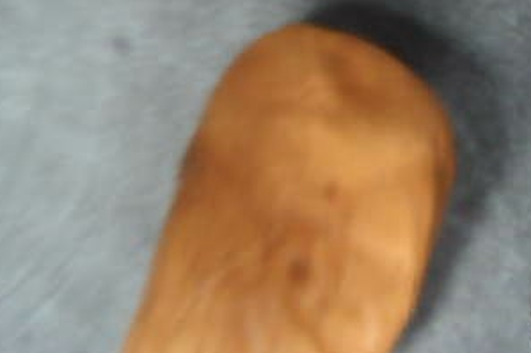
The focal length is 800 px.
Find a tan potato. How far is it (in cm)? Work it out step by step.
Location: (304, 220)
Edges: (163, 231), (410, 310)
Apparent size = √((410 - 163)² + (310 - 231)²) = 259 px
Physical size ≈ 4.6 cm
Depth = focal length · physical size / apparent size = 800 · 4.6 / 259 = 14.2 cm
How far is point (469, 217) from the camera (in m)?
0.176
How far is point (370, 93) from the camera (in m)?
0.142
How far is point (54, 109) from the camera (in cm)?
19.3
